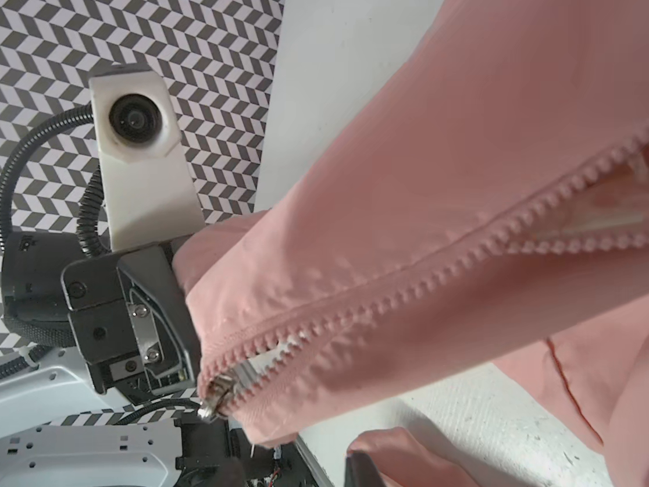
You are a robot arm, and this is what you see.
1. The point at (606, 339) is how far from the camera, in centimeters?
22.1 centimeters
2. Would you say the point at (318, 30) or the point at (641, 340) is farther from the camera?
the point at (318, 30)
3. Nearer to camera: the point at (584, 468), or the point at (237, 149)?
the point at (584, 468)
4. Between the point at (404, 417) and the point at (237, 149), what's the distance, in centimeters?
55.7 centimeters
5. Tell me: the point at (404, 417) or the point at (288, 59), which is nearer the camera?
the point at (404, 417)
